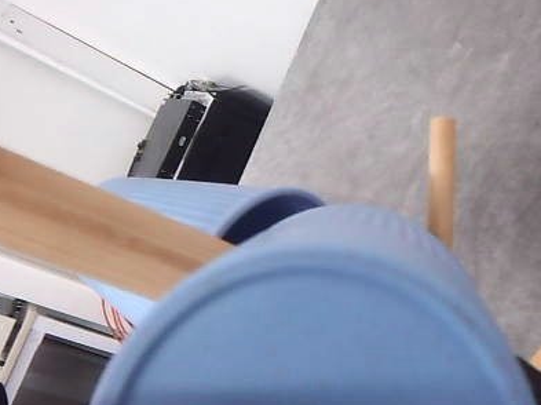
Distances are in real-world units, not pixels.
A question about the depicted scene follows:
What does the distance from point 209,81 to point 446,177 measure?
4.211ft

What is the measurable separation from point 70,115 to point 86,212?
1.982m

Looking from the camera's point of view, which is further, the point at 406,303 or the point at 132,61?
the point at 132,61

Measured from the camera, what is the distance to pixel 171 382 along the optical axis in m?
0.084

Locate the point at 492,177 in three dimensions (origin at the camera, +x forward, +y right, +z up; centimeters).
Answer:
(44.0, 16.0, 1.9)

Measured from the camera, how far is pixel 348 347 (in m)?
0.080

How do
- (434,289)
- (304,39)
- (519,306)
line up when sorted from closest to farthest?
(434,289) < (519,306) < (304,39)

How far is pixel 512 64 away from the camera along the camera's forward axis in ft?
1.547

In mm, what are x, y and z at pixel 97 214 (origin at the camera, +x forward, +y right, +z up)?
(151, -40, -3)

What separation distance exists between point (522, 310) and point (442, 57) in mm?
283

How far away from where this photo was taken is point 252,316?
0.082m

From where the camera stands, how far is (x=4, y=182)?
14.9 cm

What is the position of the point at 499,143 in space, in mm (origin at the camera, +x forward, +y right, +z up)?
(447, 168, 43)

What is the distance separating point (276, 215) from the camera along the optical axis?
20.8 cm

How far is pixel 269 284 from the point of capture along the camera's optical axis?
0.081 m

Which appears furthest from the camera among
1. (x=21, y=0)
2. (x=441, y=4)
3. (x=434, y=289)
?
(x=21, y=0)

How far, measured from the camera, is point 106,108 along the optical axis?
203.6 centimetres

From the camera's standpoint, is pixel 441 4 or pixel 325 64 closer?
pixel 441 4

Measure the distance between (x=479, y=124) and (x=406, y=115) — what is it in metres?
0.113

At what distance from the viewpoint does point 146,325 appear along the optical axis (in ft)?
0.275

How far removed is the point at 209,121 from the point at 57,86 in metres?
0.778

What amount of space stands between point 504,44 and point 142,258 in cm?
42.7

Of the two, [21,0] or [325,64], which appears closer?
[325,64]
